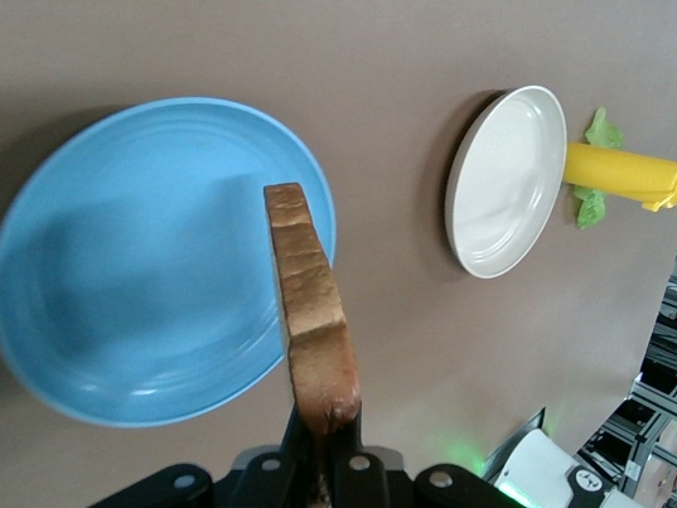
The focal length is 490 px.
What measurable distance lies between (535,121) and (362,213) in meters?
0.24

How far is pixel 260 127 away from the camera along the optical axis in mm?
295

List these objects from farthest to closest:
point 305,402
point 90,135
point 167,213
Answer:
point 167,213 > point 90,135 > point 305,402

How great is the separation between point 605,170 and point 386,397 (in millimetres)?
361

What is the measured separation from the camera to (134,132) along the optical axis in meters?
0.26

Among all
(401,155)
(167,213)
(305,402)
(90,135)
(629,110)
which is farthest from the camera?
(629,110)

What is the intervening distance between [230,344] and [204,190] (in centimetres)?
11.2

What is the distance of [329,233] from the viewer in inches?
14.17

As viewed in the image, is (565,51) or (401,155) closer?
(401,155)

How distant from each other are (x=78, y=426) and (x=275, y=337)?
0.437 feet

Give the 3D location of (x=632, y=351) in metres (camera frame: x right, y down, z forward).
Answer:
(0.729, 0.241, 1.182)

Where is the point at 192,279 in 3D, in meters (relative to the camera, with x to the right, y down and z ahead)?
(-0.092, 0.016, 0.312)

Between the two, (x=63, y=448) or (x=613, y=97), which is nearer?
(x=63, y=448)

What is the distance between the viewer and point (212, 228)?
30.9cm

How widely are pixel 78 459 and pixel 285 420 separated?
0.16 m

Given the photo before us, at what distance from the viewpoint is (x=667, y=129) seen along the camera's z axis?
2.677ft

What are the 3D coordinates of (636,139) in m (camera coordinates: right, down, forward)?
(0.464, -0.179, 0.734)

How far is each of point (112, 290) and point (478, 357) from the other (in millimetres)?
475

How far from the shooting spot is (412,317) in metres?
0.50

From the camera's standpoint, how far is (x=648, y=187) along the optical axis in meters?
0.52

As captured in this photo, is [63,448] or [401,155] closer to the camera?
[63,448]

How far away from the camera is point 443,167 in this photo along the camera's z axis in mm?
447

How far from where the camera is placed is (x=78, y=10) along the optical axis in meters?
0.23
